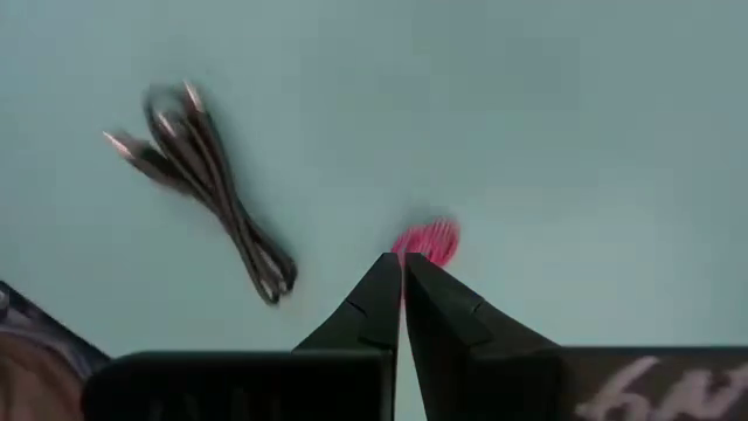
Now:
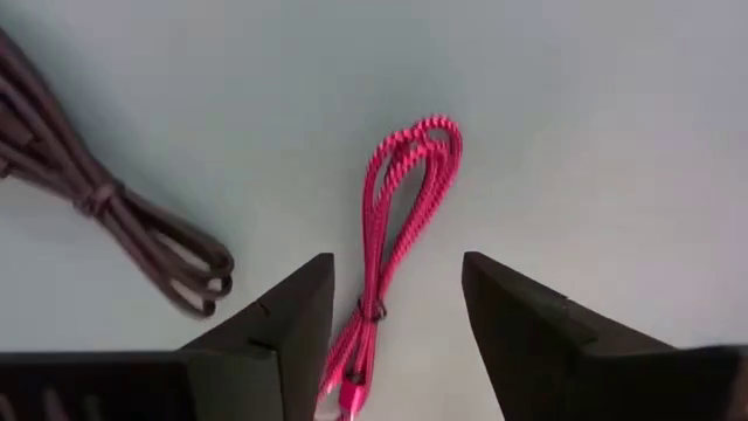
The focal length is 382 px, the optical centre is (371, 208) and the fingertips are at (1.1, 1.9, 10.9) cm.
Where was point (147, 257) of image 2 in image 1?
[251, 263]
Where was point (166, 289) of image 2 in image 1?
[258, 285]
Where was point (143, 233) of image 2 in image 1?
[252, 247]
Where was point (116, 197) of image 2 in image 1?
[244, 224]
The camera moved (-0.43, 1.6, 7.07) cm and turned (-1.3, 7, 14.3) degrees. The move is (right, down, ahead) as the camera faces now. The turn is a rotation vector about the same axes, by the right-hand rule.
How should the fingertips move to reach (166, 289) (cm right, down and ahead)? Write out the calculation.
Match in image 1: (258, 285)
Lens distortion: small
Corrected for the turn = (258, 285) rotated by (1.3, -7, -14.3) degrees = (229, 311)
Shift in x = 229 − 166 = 63 px
Pixels from centre = 229 − 371 = -142 px
Depth = (focal length × move right − pixels from centre × move ahead) / shift = (382 × (-0.43) − (-142) × 7.07) / 63 = (-164.26 − (-1003.94)) / 63 = 839.68 / 63 = 13.3 cm
Right of the camera = (x − centre x) × depth / focal length = (166 − 371) × 13.3 / 382 = -7.1 cm
Down from the camera = (y − centre y) × depth / focal length = (289 − 208) × 13.3 / 382 = 2.8 cm
Offset = (right, down, depth) − fingertips = (-7.1, 2.8, 13.3) − (1.1, 1.9, 10.9) = (-8.2, 0.9, 2.4) cm
Between the fingers? no
